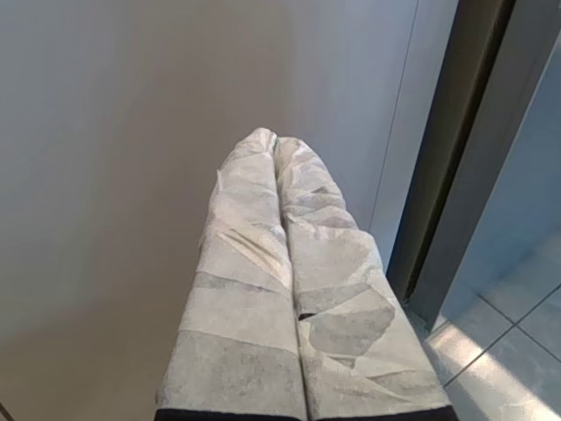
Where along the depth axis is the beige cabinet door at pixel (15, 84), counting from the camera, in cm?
Approximately 29.0 centimetres.
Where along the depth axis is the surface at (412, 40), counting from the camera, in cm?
Approximately 53.7 centimetres.
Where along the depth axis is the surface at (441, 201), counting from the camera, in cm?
Approximately 78.3 centimetres.
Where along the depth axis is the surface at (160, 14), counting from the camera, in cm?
Approximately 32.7 centimetres.
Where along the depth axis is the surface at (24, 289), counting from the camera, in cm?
Approximately 39.0 centimetres.
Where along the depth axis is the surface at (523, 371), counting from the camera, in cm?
Approximately 93.8 centimetres.
